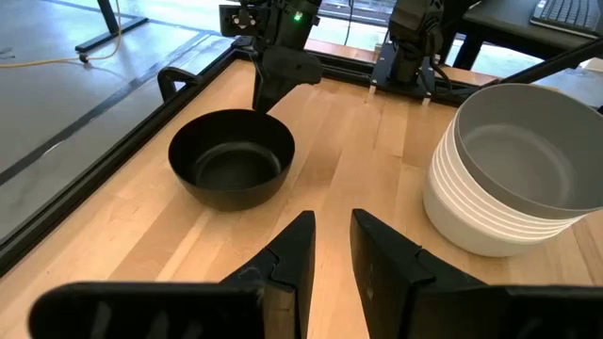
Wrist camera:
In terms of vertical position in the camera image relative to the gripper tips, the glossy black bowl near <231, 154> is further up.
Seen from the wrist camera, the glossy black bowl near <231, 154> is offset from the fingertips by 12.0 centimetres left.
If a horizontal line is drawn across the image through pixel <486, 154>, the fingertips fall below it.
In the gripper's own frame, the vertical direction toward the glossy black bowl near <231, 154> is down.
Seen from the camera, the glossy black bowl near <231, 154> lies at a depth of 45.6 centimetres.
